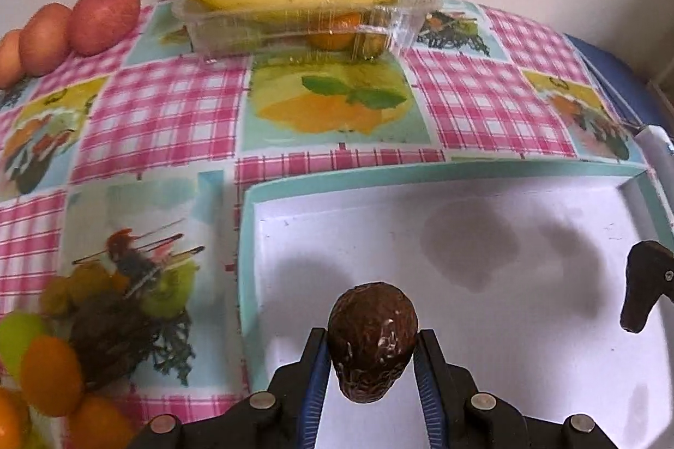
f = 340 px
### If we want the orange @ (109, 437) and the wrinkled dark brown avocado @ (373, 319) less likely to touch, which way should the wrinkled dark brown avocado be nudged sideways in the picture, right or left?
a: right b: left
a

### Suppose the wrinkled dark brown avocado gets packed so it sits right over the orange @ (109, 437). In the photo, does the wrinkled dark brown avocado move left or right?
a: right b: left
b

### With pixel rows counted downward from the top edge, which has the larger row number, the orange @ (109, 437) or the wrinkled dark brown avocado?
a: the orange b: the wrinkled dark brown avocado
a

